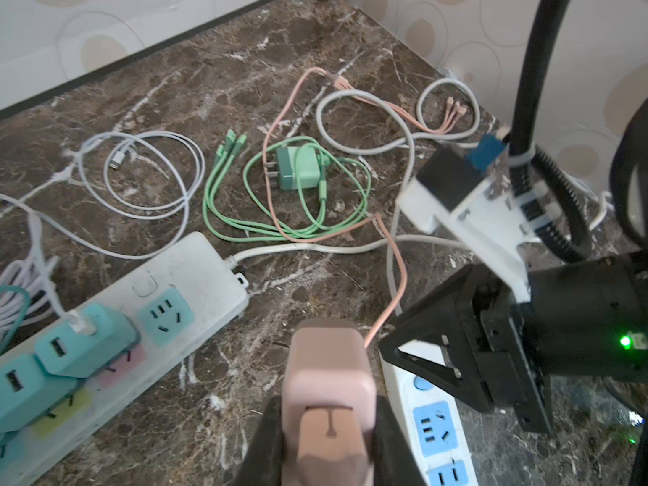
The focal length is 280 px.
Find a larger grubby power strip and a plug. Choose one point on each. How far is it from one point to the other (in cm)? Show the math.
Larger grubby power strip: at (182, 295), depth ≈ 23.9 cm
Plug: at (73, 354), depth ≈ 17.2 cm
Difference across the image ≈ 4.1 cm
Depth difference = 23.9 - 17.2 = 6.7 cm
Total distance = √(difference across the image² + depth difference²) = √(4.1² + 6.7²) = 7.9 cm
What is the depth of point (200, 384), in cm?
24.4
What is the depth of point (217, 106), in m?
0.356
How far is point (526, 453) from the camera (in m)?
0.270
